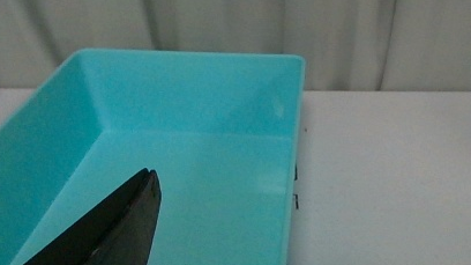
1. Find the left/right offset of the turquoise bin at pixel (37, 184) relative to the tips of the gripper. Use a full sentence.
The left/right gap between the gripper fingers and the turquoise bin at pixel (37, 184) measures 24 cm to the left.
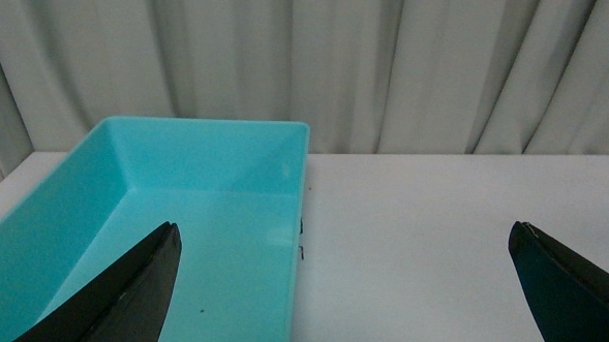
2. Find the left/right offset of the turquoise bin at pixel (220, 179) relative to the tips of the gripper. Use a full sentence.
The left/right gap between the gripper fingers and the turquoise bin at pixel (220, 179) measures 11 cm to the left.
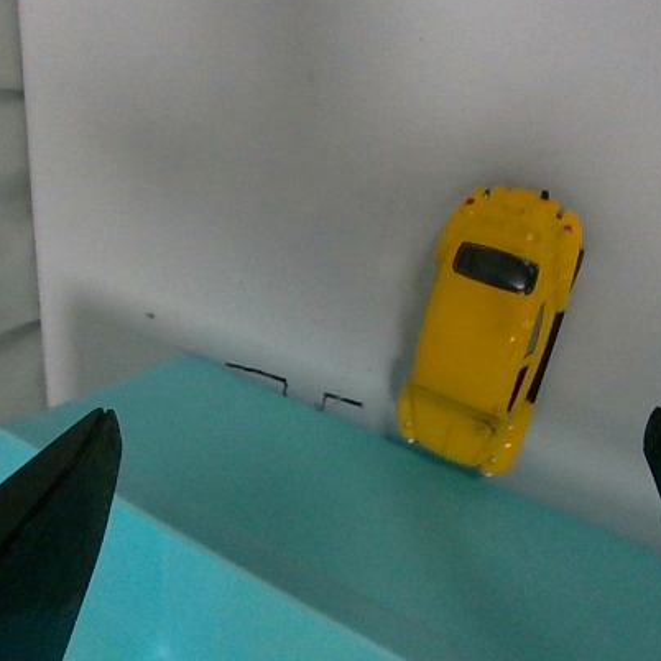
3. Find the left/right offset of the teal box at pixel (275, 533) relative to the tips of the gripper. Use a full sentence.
The left/right gap between the gripper fingers and the teal box at pixel (275, 533) measures 2 cm to the left.
